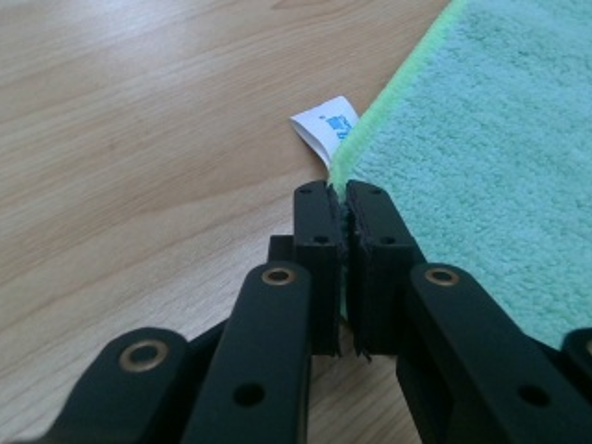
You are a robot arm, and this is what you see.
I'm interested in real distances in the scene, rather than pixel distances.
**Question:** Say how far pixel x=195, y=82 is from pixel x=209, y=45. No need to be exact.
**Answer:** They're about 19 mm apart.

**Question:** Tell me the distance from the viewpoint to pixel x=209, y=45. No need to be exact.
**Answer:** About 146 mm.

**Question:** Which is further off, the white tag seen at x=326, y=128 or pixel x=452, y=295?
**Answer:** The white tag seen at x=326, y=128 is farther.

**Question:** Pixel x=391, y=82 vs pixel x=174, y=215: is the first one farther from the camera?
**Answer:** yep

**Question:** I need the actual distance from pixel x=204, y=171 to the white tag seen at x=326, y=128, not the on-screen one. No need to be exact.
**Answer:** Estimated: 41 mm.

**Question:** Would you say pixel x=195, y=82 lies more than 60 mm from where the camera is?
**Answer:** yep

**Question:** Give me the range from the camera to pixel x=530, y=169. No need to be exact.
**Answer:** 121 mm or so.

